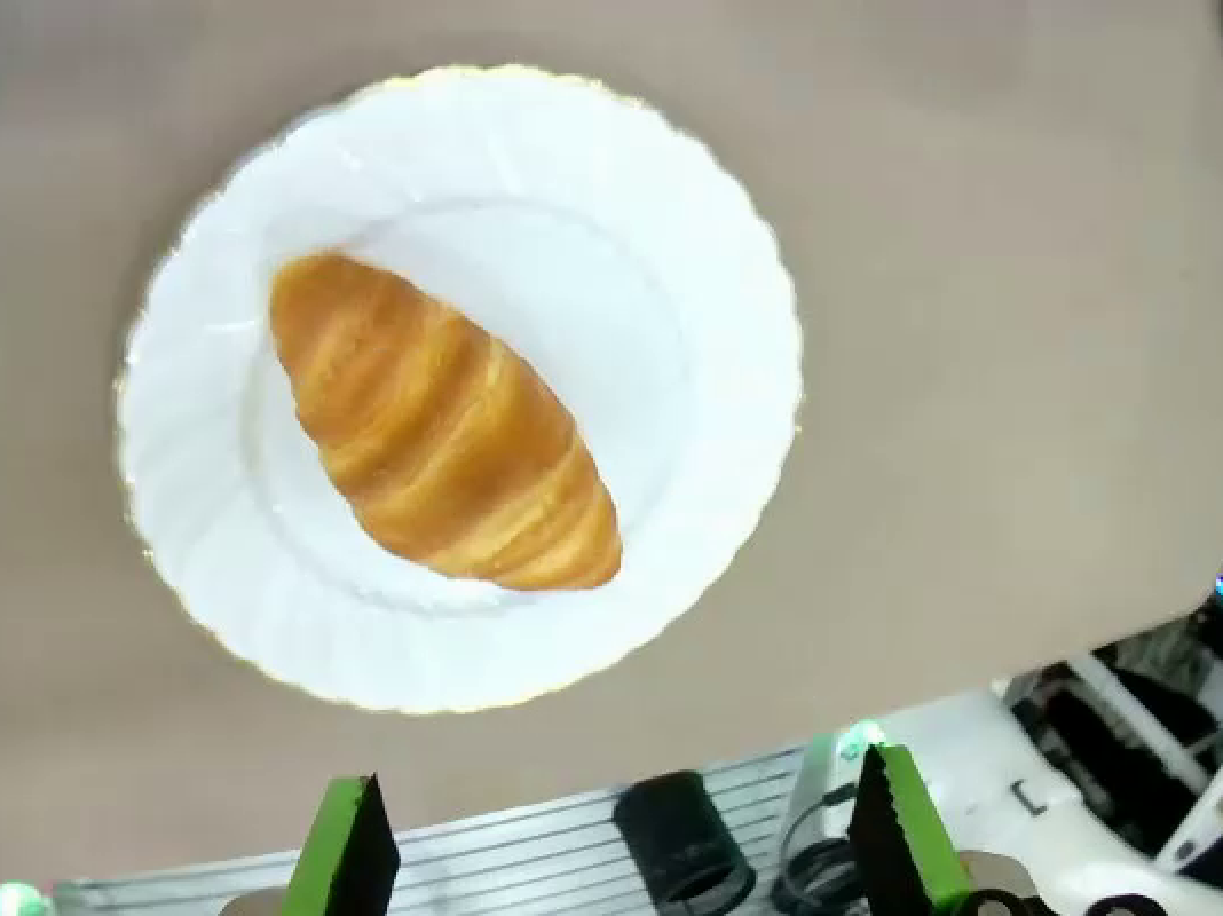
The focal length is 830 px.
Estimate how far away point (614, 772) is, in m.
0.391
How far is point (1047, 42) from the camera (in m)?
0.241
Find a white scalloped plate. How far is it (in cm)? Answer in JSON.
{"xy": [534, 195], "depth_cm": 22.1}
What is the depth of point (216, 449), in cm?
23.3
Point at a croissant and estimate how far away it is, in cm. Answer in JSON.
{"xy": [456, 459], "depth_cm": 21.9}
